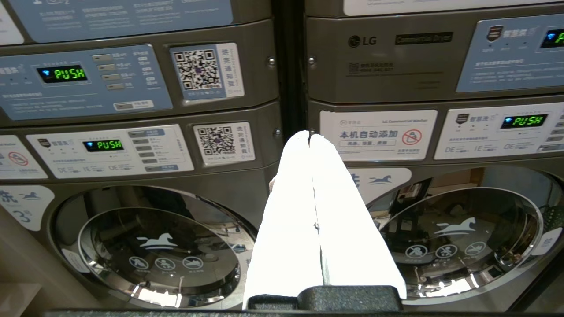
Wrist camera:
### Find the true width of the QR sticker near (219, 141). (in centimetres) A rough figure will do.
10 centimetres.

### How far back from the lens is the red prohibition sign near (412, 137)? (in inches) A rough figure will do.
21 inches.

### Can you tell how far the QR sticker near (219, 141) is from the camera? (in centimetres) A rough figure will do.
55 centimetres.

